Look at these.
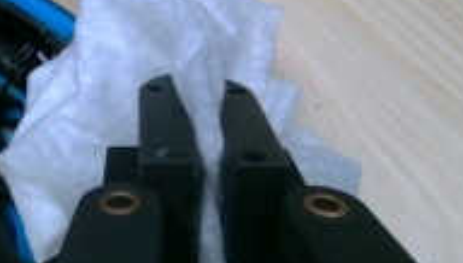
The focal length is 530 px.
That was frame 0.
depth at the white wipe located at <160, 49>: 4 in
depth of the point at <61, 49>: 5 in
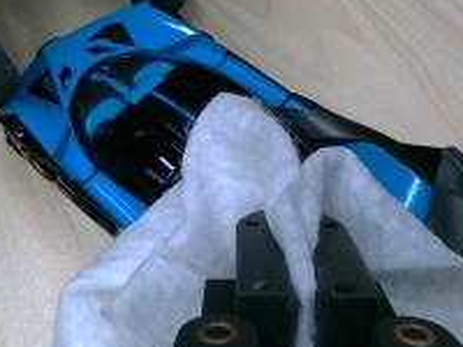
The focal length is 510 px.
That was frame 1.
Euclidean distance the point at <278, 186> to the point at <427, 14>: 5 in
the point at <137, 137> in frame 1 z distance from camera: 6 in
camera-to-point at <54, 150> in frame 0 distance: 3 in
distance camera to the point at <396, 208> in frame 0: 6 in
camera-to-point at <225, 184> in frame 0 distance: 3 in
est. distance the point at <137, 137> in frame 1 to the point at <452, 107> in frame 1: 4 in
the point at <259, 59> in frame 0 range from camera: 4 in
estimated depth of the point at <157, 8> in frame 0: 4 in
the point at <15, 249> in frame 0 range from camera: 4 in
